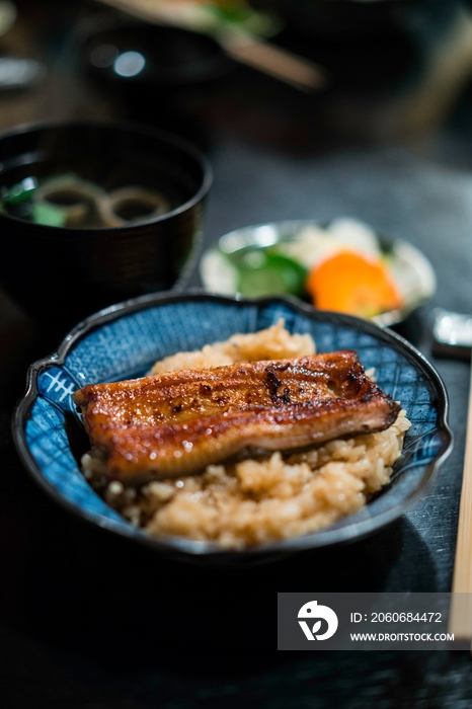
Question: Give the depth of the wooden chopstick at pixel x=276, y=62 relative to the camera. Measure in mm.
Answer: 681 mm

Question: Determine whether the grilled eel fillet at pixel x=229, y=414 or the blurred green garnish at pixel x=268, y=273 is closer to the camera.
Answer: The grilled eel fillet

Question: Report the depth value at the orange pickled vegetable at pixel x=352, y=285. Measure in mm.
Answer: 451 mm

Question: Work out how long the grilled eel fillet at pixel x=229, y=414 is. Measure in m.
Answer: 0.100 m

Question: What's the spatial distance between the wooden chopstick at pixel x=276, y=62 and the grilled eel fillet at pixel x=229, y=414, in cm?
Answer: 42.5 cm

